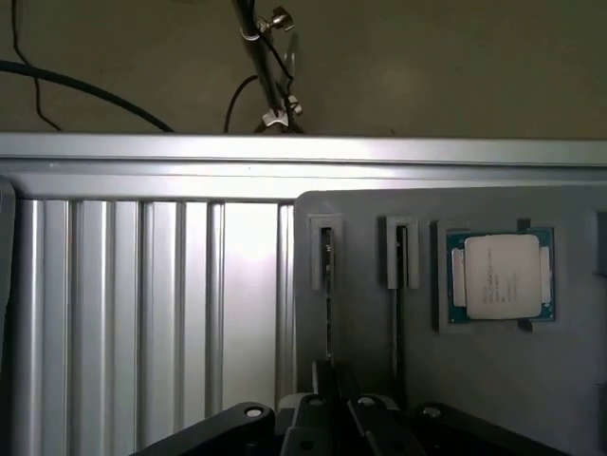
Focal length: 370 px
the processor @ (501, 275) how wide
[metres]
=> 0.052 m
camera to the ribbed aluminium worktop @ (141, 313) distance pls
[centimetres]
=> 21.1 cm
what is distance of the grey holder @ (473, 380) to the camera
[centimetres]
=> 19.9 cm
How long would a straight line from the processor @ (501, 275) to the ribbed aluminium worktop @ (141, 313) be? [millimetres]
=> 194 mm
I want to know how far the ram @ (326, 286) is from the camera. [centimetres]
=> 18.3 cm
